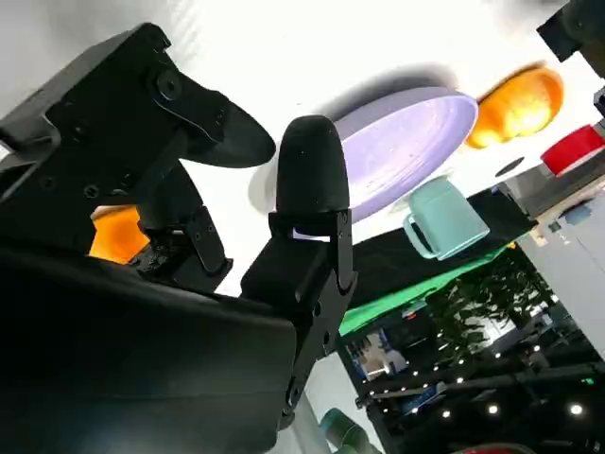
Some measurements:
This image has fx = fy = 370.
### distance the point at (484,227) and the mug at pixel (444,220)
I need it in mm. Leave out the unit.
51

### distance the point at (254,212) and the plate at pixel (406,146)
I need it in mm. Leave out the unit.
156

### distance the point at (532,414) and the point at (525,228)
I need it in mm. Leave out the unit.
3810

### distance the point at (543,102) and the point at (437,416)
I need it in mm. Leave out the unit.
4901

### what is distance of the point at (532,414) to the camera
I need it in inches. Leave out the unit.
153.5

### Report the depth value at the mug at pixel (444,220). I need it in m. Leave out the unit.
0.483

